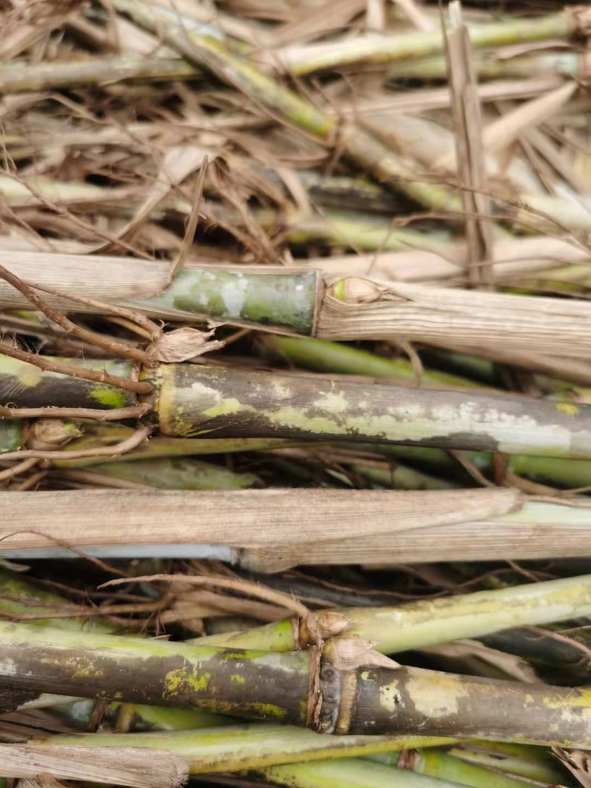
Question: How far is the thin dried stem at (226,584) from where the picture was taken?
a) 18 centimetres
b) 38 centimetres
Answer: b

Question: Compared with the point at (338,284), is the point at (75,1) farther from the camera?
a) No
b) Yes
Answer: b

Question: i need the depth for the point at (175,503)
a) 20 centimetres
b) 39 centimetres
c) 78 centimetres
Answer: b

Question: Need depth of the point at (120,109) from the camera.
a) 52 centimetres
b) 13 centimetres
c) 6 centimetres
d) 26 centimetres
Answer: a

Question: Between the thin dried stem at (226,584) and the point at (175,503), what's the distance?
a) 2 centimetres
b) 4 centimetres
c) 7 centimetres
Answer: b

